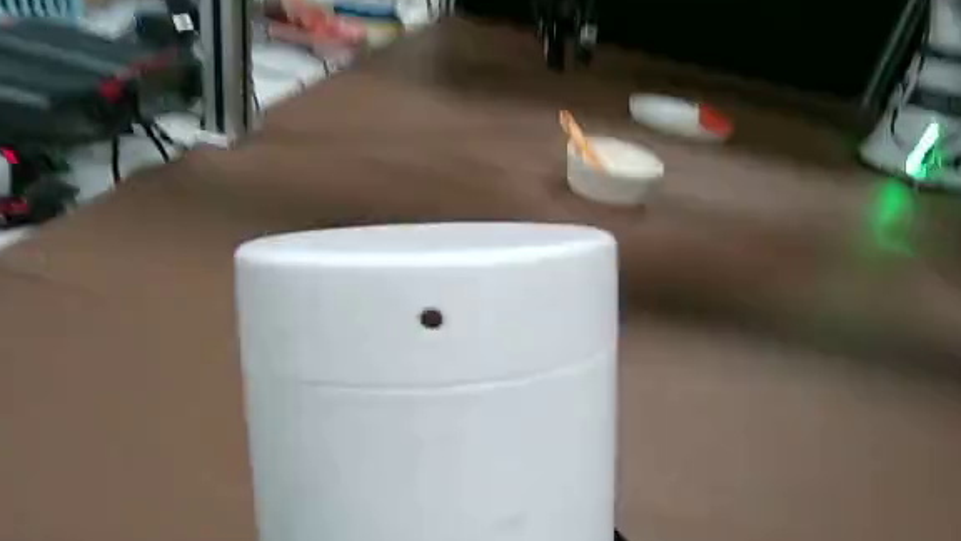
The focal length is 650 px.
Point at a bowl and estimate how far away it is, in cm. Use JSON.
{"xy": [633, 171], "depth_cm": 80.8}
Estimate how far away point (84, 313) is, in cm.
43.8
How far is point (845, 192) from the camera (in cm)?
98.2
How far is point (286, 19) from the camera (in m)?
1.251
